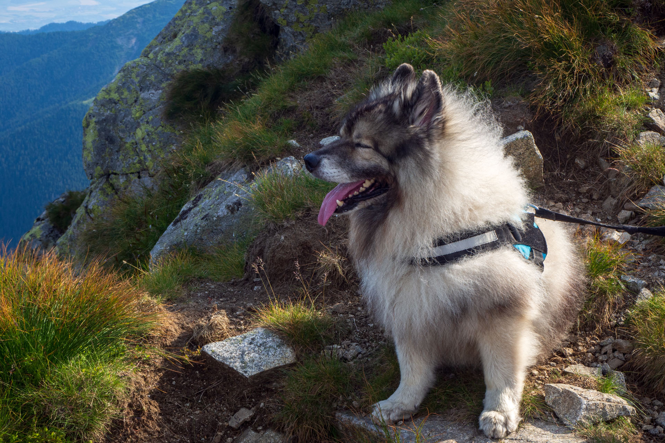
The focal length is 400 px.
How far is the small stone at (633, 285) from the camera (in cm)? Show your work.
Opposite edges: (620, 277), (645, 286)
Real size ≈ 20.3 cm
Apparent size = √((645 − 620)² + (286 − 277)²) = 27 px
Depth = focal length × real size ÷ apparent size = 400 × 20.3 ÷ 27 = 300.7 cm
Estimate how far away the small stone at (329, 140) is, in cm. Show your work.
Opposite edges: (320, 144), (338, 135)
Real size ≈ 28.2 cm
Apparent size = √((338 − 320)² + (144 − 135)²) = 20 px
Depth = focal length × real size ÷ apparent size = 400 × 28.2 ÷ 20 = 564.0 cm
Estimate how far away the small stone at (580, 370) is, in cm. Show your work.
Opposite edges: (564, 369), (602, 375)
Real size ≈ 25.6 cm
Apparent size = √((602 − 564)² + (375 − 369)²) = 38 px
Depth = focal length × real size ÷ apparent size = 400 × 25.6 ÷ 38 = 269.5 cm
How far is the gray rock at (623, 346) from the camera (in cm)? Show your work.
Opposite edges: (614, 341), (632, 350)
Real size ≈ 14.0 cm
Apparent size = √((632 − 614)² + (350 − 341)²) = 20 px
Depth = focal length × real size ÷ apparent size = 400 × 14.0 ÷ 20 = 280.0 cm
